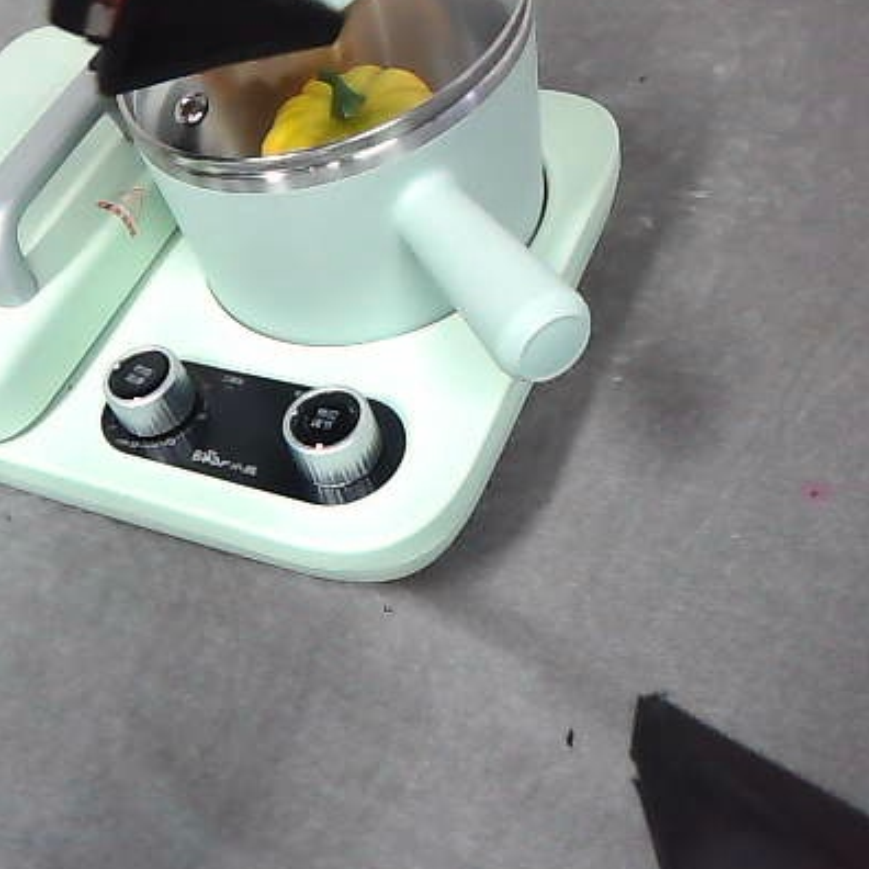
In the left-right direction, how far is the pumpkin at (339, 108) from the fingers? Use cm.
Right 1.8 centimeters.

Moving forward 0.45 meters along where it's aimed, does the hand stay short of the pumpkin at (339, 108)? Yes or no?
No.

